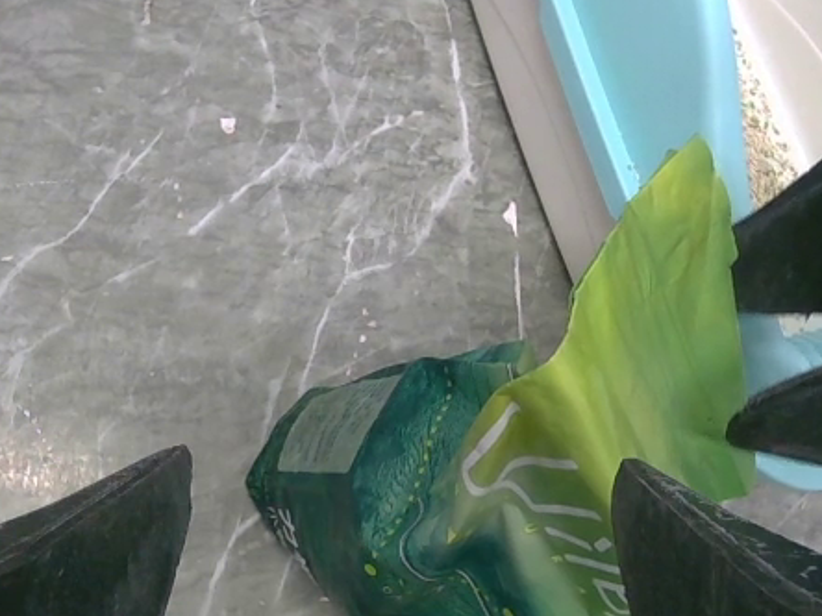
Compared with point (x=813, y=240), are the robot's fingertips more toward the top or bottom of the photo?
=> bottom
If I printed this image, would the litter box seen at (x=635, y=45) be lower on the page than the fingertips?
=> no
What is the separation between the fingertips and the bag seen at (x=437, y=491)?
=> 8.6 cm
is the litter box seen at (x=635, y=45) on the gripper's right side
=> yes
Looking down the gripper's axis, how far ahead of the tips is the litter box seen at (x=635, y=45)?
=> 28.3 cm
